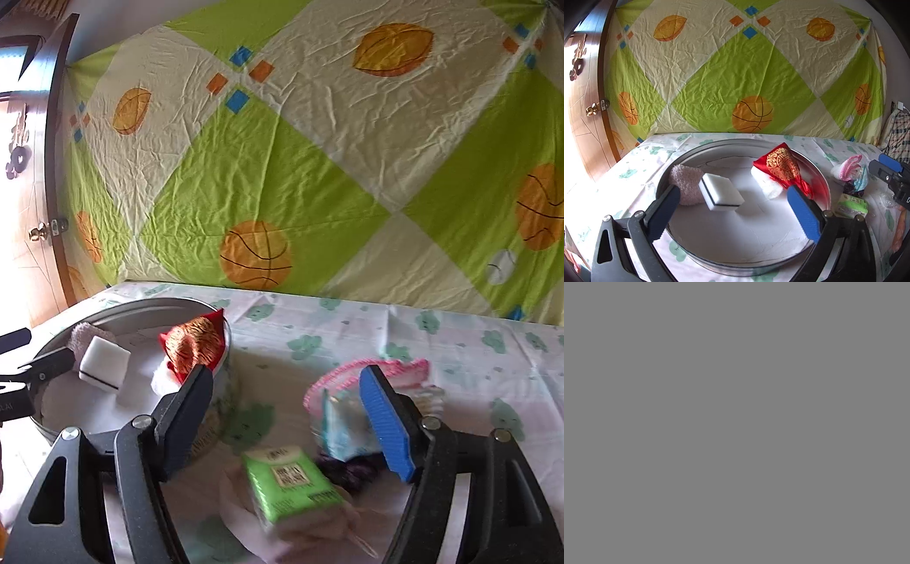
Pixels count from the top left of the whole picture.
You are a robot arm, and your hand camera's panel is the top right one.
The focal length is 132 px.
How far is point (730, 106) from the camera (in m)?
0.43
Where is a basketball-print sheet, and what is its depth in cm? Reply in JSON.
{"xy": [737, 75], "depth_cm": 37.6}
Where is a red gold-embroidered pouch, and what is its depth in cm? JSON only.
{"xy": [782, 166], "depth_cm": 21.7}
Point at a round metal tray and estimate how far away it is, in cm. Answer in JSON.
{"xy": [737, 142], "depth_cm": 30.6}
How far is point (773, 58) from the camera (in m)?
0.34
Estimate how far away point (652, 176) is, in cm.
27.8
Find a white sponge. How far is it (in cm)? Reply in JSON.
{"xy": [722, 192], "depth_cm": 18.0}
